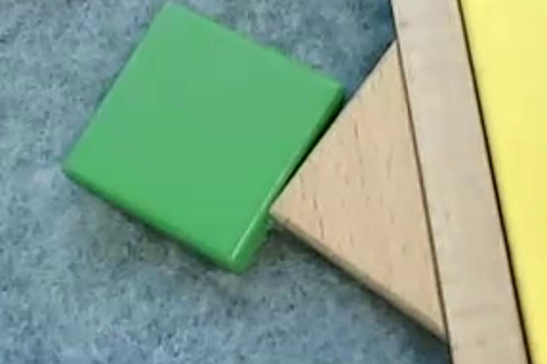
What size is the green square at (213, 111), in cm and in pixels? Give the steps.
Actual span: about 3.5 cm
Edge pixels: (150, 224), (253, 42)
Span in the image = sqrt((253 - 150)^2 + (224 - 42)^2) = 209 px
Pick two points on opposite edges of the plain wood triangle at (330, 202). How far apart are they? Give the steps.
Actual span: about 2.4 cm
Edge pixels: (272, 212), (421, 188)
Span in the image = sqrt((421 - 272)^2 + (212 - 188)^2) = 151 px
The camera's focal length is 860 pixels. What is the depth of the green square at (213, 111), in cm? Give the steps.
Distance from the camera = focal length * actual span / span in the image = 860 * 3.5 / 209 = 14.4 cm
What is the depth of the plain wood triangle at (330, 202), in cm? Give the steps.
Distance from the camera = focal length * actual span / span in the image = 860 * 2.4 / 151 = 13.7 cm
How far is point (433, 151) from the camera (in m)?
0.136
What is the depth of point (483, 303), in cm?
12.9
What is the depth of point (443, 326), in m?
0.132
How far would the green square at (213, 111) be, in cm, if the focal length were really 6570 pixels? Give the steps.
Distance from the camera = focal length * actual span / span in the image = 6570 * 3.5 / 209 = 110.0 cm
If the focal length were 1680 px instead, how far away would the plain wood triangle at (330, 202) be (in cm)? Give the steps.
Distance from the camera = focal length * actual span / span in the image = 1680 * 2.4 / 151 = 26.7 cm
